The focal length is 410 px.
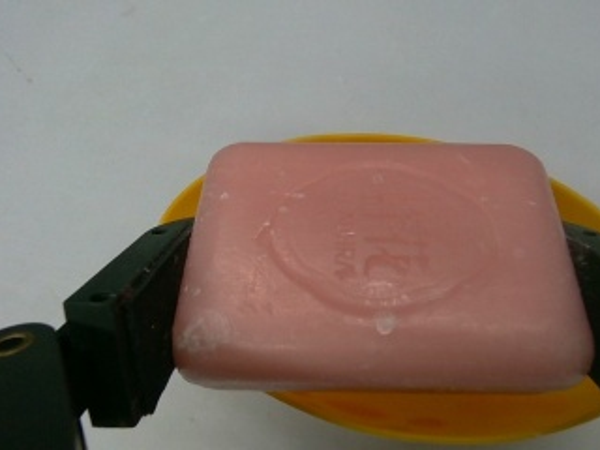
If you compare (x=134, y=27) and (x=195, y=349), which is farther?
(x=134, y=27)

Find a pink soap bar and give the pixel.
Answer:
[387, 269]

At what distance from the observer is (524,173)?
7.9cm

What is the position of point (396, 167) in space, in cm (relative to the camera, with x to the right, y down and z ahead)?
(2.0, -1.2, 8.1)

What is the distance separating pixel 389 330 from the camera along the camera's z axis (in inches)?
2.61

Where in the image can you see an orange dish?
(593, 212)

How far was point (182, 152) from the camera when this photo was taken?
20.3cm

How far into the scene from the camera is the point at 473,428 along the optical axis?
8.9 cm

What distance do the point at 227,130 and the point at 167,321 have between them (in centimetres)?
14.1

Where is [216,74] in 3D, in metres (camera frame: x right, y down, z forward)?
(-0.044, -0.080, 0.219)

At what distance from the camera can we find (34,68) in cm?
25.2

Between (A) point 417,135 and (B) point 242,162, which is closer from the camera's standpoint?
(B) point 242,162

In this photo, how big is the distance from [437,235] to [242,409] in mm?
109

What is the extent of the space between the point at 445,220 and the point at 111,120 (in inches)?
7.90

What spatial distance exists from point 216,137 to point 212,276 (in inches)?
5.49

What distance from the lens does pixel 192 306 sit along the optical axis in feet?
0.239

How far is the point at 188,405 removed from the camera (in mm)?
154

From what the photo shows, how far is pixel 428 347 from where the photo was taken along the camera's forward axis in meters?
0.065

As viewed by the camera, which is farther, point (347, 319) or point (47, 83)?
point (47, 83)
